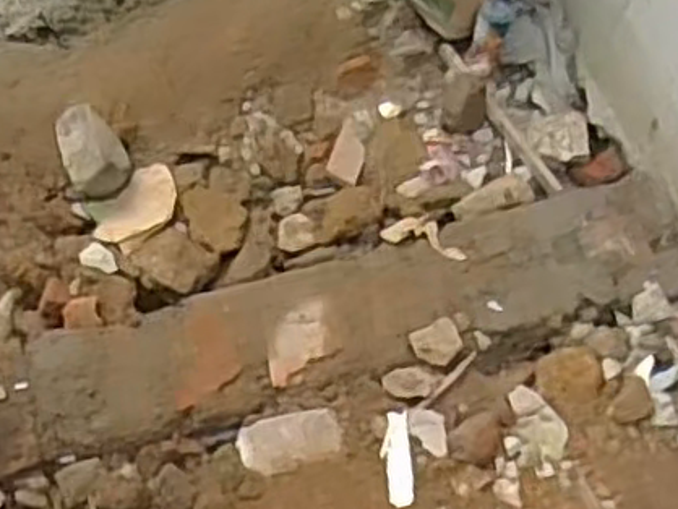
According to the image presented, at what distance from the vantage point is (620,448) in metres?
1.40

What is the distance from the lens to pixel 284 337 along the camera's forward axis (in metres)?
1.43

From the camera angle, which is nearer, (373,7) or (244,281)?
(244,281)

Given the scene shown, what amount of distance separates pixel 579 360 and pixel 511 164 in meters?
0.35

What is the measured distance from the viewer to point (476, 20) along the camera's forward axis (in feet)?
5.45

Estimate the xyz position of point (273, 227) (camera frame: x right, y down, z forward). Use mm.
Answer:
(-100, -41, 1595)

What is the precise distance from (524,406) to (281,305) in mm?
356

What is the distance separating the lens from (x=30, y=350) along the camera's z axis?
4.663 feet

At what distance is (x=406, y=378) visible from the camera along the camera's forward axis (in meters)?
1.43

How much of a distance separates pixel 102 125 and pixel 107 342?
0.38m

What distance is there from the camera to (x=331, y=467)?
1.37 metres

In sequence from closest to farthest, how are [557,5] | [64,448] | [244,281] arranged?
[64,448]
[244,281]
[557,5]

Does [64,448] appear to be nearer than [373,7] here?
Yes

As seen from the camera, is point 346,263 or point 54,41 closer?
point 346,263

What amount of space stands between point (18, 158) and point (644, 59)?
0.96m

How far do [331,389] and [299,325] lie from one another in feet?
0.33

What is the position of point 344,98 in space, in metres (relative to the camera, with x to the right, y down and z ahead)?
(0.009, -0.255, 1.695)

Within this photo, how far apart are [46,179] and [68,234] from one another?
0.378 feet

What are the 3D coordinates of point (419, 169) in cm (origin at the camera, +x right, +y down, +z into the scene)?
(12.6, -13.4, 164.5)

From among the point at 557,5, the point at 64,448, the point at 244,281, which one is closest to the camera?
the point at 64,448

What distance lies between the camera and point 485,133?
1680 millimetres

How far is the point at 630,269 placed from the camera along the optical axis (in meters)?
1.50

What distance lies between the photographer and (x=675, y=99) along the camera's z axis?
1.44 meters
